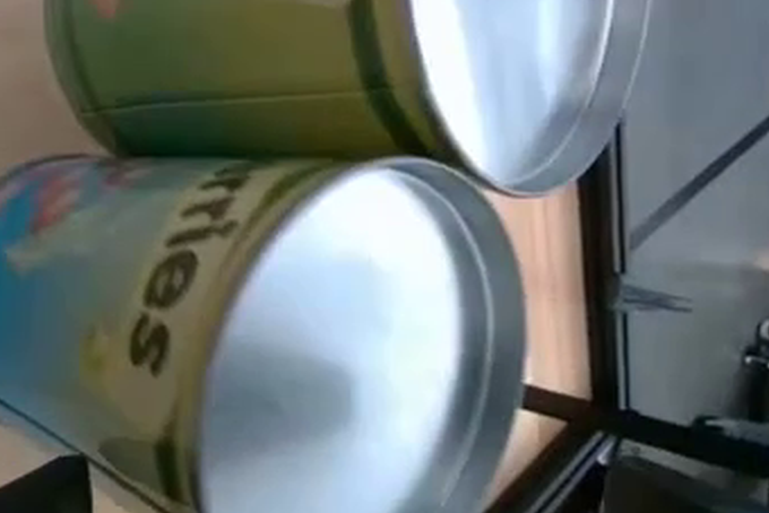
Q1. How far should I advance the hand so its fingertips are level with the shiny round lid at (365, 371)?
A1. Roughly 0.8 cm.

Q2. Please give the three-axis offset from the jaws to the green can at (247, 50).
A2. Left 1.8 cm, then up 6.1 cm, then forward 3.4 cm.

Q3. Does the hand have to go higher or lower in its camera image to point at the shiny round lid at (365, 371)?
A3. Up.

